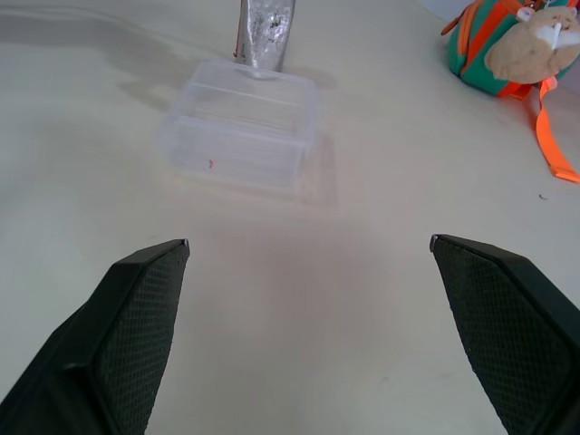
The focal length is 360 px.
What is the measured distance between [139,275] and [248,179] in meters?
0.205

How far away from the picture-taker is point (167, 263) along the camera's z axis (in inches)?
3.40

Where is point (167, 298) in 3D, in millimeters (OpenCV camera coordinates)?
(-28, 20, 85)

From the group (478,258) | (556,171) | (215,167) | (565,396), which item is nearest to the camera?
(565,396)

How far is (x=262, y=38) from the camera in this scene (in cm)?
35.8

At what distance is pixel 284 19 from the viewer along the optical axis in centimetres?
35.2

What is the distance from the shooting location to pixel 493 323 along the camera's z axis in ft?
0.243

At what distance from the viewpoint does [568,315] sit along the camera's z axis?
61 mm

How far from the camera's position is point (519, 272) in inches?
2.78

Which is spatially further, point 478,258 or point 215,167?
point 215,167

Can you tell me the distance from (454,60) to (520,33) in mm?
109

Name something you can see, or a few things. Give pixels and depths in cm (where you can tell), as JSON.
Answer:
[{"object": "box", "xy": [241, 123]}, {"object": "jar", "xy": [265, 28], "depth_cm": 35.3}]

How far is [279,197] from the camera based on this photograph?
269 millimetres

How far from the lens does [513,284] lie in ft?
0.226

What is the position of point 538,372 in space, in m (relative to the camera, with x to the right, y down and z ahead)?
(0.045, 0.028, 0.062)

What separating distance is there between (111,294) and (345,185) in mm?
246

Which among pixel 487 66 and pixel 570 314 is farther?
pixel 487 66

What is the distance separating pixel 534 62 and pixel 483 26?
9.5 centimetres
